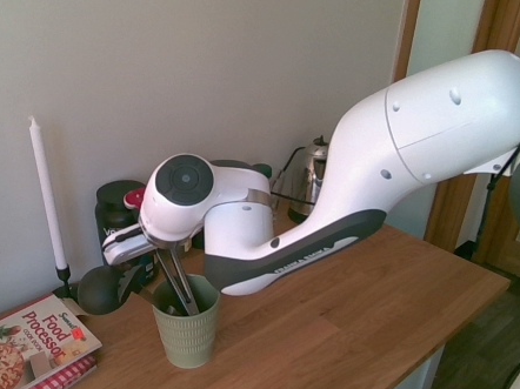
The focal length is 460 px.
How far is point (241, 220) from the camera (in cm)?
61.3
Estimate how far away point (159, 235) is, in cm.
67.3
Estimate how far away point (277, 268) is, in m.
0.573
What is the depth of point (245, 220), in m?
0.614
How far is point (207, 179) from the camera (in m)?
0.580
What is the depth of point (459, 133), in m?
0.409
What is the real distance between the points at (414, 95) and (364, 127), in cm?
5.5
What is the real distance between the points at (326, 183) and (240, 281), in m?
0.174
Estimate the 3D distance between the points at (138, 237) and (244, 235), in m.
0.194
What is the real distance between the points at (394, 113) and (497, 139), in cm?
8.8
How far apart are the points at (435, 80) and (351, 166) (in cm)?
10.8
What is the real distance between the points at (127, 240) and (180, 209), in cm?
17.1
